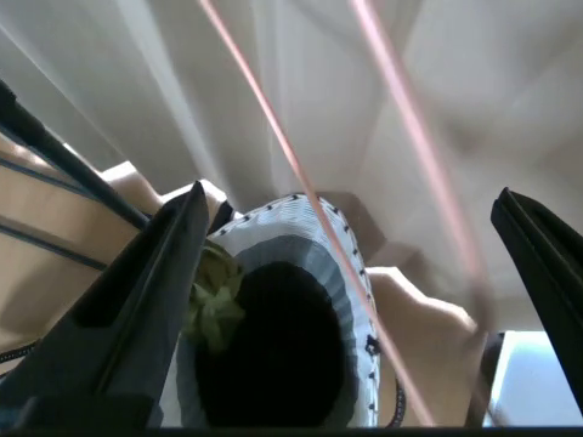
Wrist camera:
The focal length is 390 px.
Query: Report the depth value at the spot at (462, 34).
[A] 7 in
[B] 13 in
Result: [B]
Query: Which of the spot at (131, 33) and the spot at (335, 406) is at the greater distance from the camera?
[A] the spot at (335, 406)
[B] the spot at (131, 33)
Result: [A]
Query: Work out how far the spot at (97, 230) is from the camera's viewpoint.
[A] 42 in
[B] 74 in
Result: [A]
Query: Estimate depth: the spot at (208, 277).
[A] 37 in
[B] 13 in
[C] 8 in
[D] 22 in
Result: [D]
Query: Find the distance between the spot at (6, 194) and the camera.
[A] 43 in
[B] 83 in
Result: [A]
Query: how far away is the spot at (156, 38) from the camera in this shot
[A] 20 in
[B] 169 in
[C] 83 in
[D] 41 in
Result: [A]
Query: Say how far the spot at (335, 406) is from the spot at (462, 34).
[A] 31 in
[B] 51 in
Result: [A]
